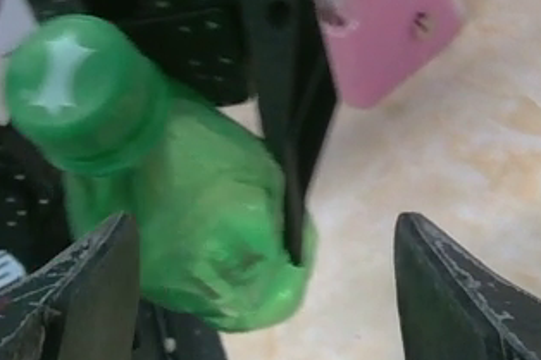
Along the image's horizontal, which way should someone push the pink block at (x=397, y=26) to move it toward the dark green cap at (x=87, y=99), right or left?
1) right
2) left
Answer:
2
To start with the leftmost of the two items in the image, which should the arm pick up, the pink block at (x=397, y=26) or the dark green cap at (x=87, y=99)?
1) the dark green cap
2) the pink block
Answer:
1
If the gripper ignored the item closer to the image's top edge, which of the pink block at (x=397, y=26) or the dark green cap at (x=87, y=99) would it pick?
1) the pink block
2) the dark green cap
Answer:
2
Suppose the gripper picks items starting from the bottom of the frame and working up. Which of the pink block at (x=397, y=26) or the dark green cap at (x=87, y=99) does it pick second?
1) the dark green cap
2) the pink block
Answer:
2
